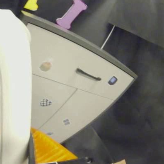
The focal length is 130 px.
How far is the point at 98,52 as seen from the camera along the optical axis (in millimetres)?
418

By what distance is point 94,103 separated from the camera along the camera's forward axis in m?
0.58

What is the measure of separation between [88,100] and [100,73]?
14.3 centimetres

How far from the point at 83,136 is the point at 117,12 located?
1239 millimetres

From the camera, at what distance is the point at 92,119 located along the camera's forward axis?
2.245 feet

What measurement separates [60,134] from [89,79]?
40.5cm

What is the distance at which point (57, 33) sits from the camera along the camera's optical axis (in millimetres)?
325

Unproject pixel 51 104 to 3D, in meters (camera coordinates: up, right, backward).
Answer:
(-0.093, -0.109, -0.475)

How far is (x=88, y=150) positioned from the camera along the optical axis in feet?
3.47

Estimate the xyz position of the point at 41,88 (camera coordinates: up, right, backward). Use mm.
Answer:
(-22, -128, -412)

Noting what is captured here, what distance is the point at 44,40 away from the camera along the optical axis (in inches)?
12.68

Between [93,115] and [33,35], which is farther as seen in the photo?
[93,115]

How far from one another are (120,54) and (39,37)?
2.875 ft

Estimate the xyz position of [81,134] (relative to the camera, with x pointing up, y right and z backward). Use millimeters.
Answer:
(-538, 48, -1158)

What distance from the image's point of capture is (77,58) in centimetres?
40.1

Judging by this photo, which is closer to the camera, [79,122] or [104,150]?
[79,122]

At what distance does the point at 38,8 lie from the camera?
0.75m

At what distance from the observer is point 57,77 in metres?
0.41

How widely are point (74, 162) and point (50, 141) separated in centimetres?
4.1

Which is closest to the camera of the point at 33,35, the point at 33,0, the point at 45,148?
the point at 45,148

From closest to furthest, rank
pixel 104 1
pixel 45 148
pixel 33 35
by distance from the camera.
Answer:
pixel 45 148, pixel 33 35, pixel 104 1

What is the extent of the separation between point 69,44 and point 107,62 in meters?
0.16
